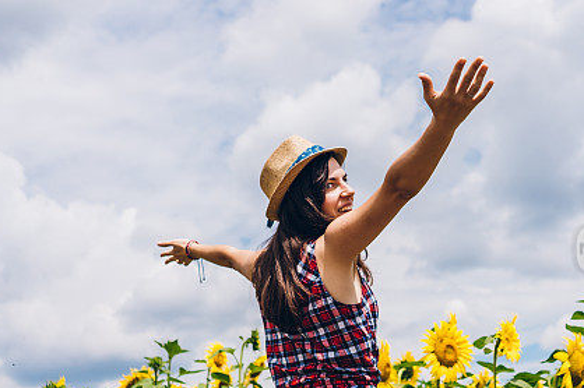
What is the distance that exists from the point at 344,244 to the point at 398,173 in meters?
0.36

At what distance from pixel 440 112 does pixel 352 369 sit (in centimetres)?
92

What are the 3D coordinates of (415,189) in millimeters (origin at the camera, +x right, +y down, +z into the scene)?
(350, -13, 2459)

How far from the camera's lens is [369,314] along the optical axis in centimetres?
295

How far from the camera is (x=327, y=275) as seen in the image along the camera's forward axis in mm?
2828

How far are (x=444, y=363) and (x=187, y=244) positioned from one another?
4.53 feet

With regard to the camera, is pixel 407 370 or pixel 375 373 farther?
pixel 407 370

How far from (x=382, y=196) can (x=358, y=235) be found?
0.64 ft

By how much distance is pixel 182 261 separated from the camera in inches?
167

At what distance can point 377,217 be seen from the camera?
2.53 m

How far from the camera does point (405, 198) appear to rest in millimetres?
2472

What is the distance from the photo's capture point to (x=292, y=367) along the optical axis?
2901mm

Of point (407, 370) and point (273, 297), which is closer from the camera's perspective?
point (273, 297)

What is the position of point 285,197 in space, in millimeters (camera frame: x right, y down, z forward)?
(-22, 14, 3222)

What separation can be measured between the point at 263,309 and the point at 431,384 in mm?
1893

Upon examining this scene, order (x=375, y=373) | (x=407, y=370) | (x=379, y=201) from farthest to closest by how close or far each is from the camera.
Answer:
(x=407, y=370)
(x=375, y=373)
(x=379, y=201)

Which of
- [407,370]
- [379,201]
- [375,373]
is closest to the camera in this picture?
[379,201]

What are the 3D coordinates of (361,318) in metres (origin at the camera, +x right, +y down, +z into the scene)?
(0.23, 0.42, 2.88)

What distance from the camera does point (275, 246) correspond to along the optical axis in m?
3.08

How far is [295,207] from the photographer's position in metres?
3.17

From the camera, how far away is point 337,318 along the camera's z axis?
2.85 m

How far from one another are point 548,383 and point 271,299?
1891 millimetres
